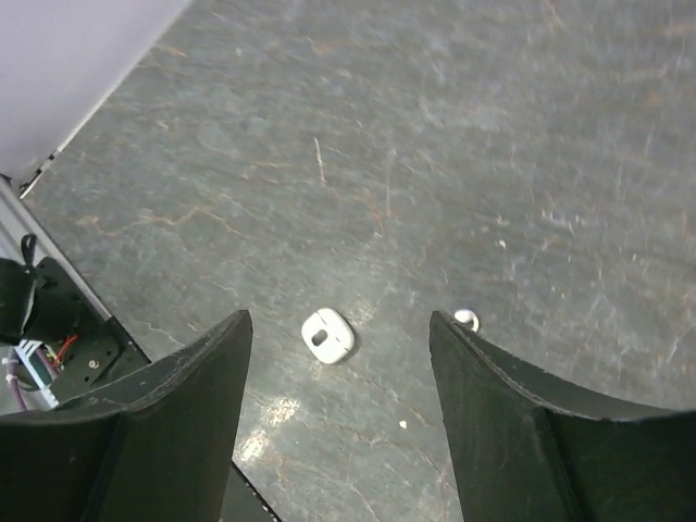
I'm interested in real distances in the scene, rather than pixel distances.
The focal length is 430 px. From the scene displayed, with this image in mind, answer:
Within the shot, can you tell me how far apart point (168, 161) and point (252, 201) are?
15.4 cm

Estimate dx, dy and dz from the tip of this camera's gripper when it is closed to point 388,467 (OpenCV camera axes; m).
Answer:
(0.042, 0.173, 0.250)

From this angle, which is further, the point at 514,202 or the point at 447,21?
the point at 447,21

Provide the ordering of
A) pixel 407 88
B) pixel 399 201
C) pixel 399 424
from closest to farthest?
1. pixel 399 424
2. pixel 399 201
3. pixel 407 88

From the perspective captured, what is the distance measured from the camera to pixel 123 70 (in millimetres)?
668

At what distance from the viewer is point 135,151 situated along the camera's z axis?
60.2cm

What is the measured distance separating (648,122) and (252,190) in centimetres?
43.6

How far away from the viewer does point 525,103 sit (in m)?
0.463

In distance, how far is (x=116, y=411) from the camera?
67mm

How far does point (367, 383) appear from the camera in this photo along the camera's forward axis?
426 mm

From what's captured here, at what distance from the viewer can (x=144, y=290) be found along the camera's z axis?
0.530 metres

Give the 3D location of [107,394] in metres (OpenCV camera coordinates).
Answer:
(-0.046, 0.025, 0.081)

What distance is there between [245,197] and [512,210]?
0.312 m

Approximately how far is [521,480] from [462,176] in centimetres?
41.8

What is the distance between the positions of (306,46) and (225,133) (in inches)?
6.29

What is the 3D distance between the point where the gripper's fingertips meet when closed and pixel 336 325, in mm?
282

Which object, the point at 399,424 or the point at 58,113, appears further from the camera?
the point at 58,113

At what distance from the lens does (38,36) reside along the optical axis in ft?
1.992

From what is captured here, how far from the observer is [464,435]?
0.107 m

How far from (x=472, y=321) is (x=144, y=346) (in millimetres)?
380

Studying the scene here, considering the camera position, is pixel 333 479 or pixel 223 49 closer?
pixel 333 479

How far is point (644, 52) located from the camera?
0.443 meters

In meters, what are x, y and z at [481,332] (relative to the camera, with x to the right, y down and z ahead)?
(0.131, 0.068, 0.411)

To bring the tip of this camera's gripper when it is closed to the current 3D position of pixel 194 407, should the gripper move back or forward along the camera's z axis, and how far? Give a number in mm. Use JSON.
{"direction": "back", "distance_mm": 57}

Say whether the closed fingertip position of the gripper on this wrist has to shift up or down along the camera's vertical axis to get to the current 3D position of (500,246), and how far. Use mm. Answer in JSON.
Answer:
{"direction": "up", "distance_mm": 36}

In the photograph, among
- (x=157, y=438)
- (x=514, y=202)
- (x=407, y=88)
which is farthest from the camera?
(x=407, y=88)

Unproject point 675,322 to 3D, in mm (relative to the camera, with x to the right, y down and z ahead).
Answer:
(289, 53, 369)
